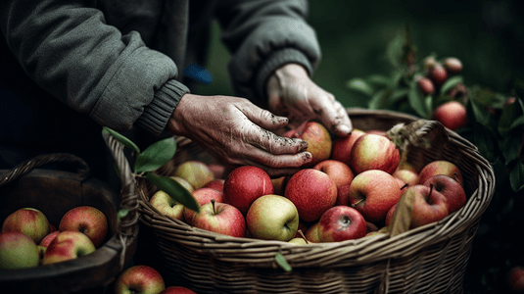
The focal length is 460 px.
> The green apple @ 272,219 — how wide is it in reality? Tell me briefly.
The green apple @ 272,219 is roughly 0.075m across.
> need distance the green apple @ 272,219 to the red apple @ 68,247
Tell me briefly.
Taking depth into account, the green apple @ 272,219 and the red apple @ 68,247 are 0.269m apart.
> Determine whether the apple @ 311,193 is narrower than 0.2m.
yes
